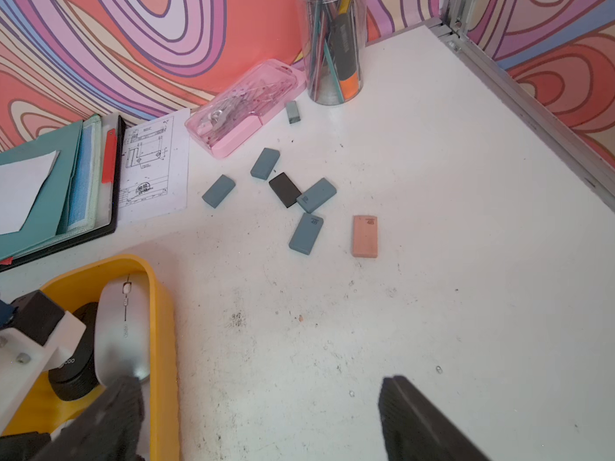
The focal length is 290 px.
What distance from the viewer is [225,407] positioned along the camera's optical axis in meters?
0.284

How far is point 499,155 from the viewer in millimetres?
392

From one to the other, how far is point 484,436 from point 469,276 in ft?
0.427

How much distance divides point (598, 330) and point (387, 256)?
17.7 centimetres

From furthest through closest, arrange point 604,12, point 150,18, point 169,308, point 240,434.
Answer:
1. point 150,18
2. point 604,12
3. point 169,308
4. point 240,434

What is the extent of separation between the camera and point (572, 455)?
0.832ft

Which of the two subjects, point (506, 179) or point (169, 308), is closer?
point (169, 308)

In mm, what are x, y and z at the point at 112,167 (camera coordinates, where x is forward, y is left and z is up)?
(430, 312, 94)

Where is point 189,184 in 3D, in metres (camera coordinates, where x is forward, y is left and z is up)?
(0.426, 0.182, 0.066)

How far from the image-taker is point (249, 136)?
0.454m

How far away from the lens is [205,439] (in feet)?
0.893

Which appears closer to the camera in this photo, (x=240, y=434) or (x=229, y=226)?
(x=240, y=434)

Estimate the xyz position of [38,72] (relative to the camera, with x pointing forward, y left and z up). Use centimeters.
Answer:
(40.5, 42.5, 23.5)

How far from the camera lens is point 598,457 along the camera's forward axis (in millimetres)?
253

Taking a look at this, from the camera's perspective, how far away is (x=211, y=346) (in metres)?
0.312

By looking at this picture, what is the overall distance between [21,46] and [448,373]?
2.192 ft

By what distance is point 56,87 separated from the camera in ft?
1.405

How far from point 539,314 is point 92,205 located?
545 millimetres

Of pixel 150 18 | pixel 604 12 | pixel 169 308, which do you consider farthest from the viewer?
pixel 150 18

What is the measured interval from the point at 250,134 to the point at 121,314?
30.0 cm

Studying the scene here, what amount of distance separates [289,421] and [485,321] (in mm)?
203

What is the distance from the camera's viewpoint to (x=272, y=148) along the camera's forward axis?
44.2cm
